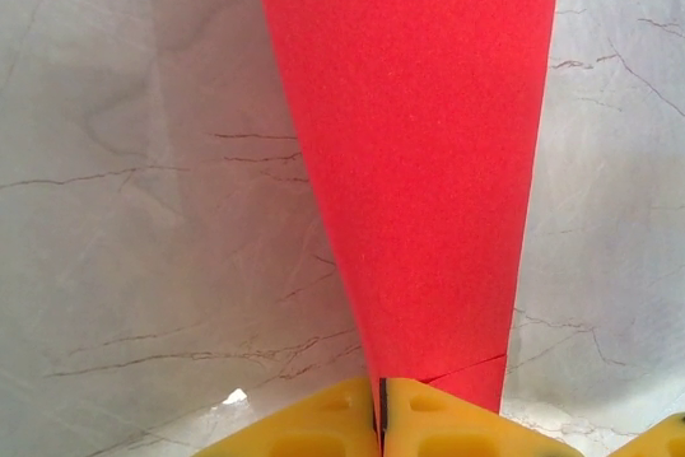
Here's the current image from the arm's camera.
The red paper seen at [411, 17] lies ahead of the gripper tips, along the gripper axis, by 0.049 m.
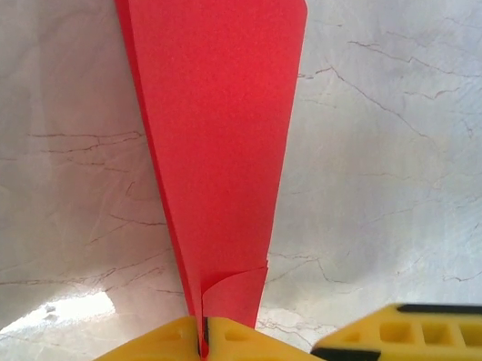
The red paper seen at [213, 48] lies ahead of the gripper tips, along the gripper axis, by 0.057 m.
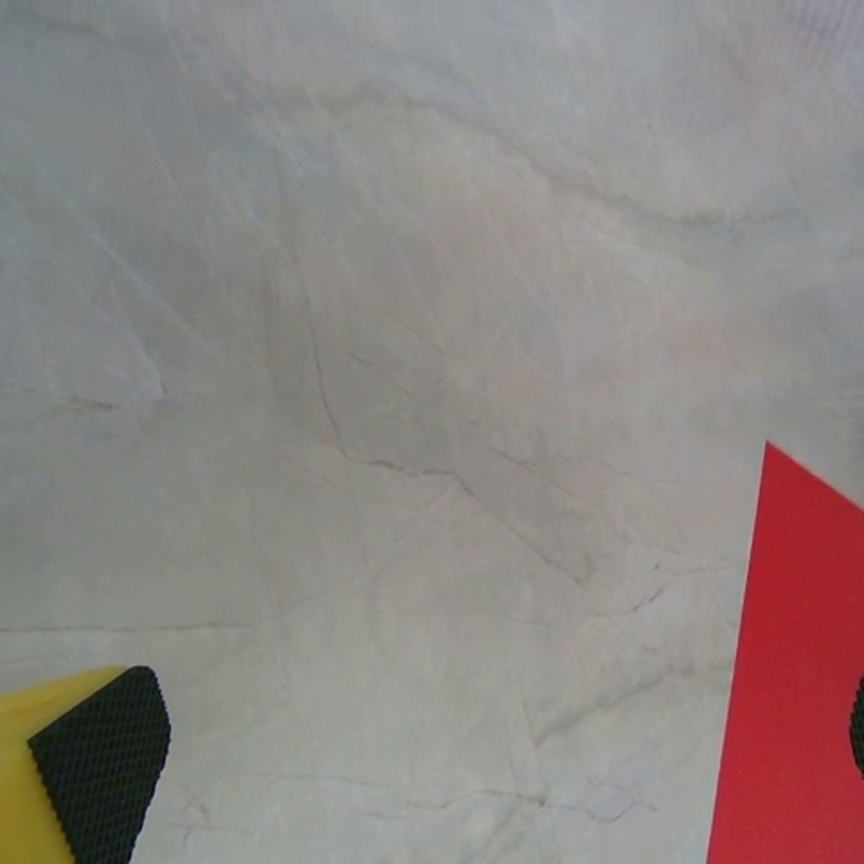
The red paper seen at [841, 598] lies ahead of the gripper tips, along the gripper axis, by 0.193 m.
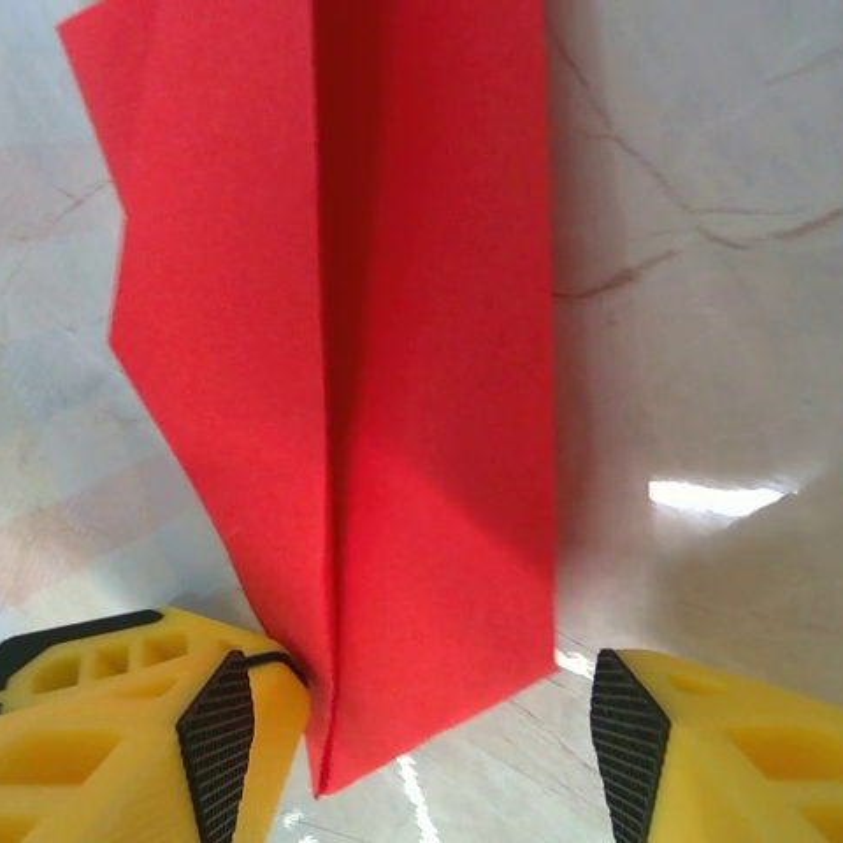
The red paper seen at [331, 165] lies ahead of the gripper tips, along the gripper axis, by 0.032 m.
